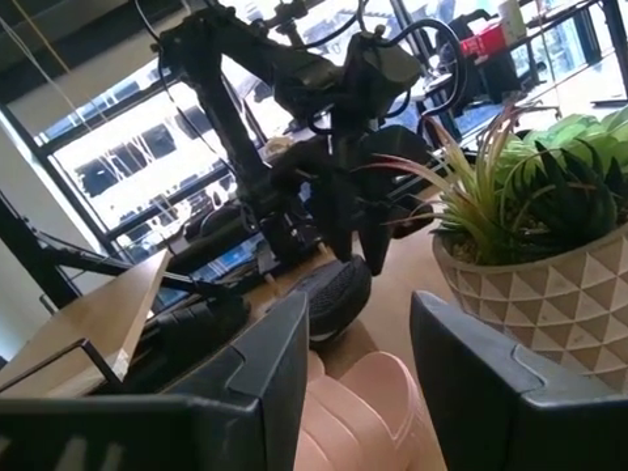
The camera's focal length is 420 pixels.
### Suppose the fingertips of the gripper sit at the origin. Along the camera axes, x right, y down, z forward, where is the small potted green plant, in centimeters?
(10.9, -1.3, 10.3)

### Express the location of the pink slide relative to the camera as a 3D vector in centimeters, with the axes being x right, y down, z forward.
(2.6, 12.7, 27.6)

